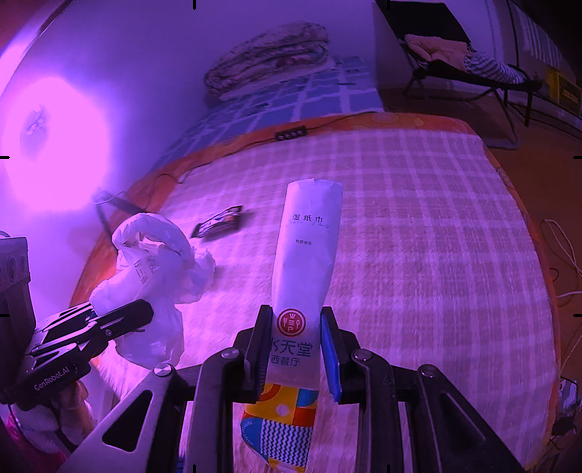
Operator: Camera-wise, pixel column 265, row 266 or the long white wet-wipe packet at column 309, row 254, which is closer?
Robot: The long white wet-wipe packet at column 309, row 254
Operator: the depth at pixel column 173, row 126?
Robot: Around 37.5 inches
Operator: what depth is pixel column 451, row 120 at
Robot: Around 13.5 inches
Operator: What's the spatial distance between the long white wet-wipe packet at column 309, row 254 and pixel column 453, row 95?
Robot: Around 70.8 inches
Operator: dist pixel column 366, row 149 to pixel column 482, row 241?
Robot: Around 9.1 inches
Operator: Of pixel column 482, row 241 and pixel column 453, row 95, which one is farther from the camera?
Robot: Pixel column 453, row 95
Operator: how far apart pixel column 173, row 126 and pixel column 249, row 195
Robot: Around 40.4 inches
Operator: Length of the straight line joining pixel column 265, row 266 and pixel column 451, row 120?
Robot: Around 20.0 inches
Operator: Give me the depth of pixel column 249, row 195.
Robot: Around 13.8 inches
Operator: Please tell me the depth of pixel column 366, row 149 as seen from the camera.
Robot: Around 12.9 inches
